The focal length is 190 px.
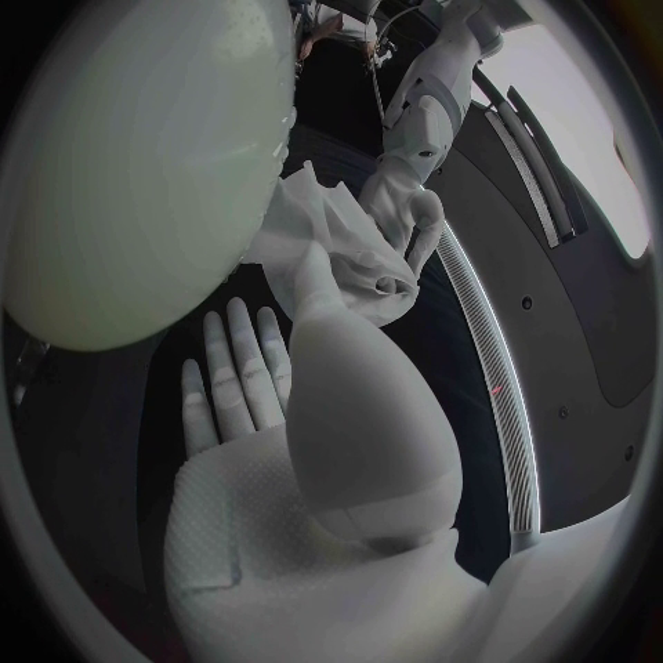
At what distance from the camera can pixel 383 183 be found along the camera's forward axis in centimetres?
20.2

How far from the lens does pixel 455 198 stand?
1279 mm

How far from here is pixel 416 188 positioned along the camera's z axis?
20.0cm

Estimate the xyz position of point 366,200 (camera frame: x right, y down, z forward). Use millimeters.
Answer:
(52, -132, 211)

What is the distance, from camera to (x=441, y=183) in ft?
4.587

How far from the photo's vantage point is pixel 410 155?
0.584 feet

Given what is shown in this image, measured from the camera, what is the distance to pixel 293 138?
1409mm

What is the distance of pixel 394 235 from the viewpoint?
0.214 metres

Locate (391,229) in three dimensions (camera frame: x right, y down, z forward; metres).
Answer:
(0.083, -0.102, 0.213)

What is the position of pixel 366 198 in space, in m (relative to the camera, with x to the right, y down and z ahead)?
(0.052, -0.136, 0.212)

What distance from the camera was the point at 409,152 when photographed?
177 millimetres

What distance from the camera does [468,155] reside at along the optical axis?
1083 mm

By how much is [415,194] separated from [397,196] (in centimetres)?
2.4

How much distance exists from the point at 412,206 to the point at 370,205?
0.054 metres
